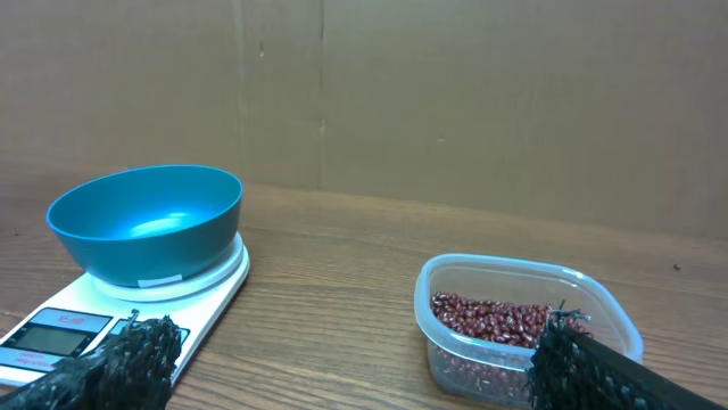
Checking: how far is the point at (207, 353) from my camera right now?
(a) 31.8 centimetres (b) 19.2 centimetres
(a) 31.8 centimetres

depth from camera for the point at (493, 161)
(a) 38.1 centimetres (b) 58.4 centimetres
(b) 58.4 centimetres

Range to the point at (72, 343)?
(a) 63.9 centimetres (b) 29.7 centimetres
(b) 29.7 centimetres

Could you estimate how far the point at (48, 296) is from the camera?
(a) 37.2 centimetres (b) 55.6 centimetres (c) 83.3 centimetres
(a) 37.2 centimetres

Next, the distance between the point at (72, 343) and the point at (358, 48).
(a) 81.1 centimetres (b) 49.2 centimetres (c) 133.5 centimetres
(b) 49.2 centimetres

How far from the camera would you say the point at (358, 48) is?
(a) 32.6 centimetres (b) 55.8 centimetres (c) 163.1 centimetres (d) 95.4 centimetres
(b) 55.8 centimetres

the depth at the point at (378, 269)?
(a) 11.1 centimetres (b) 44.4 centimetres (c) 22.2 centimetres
(b) 44.4 centimetres

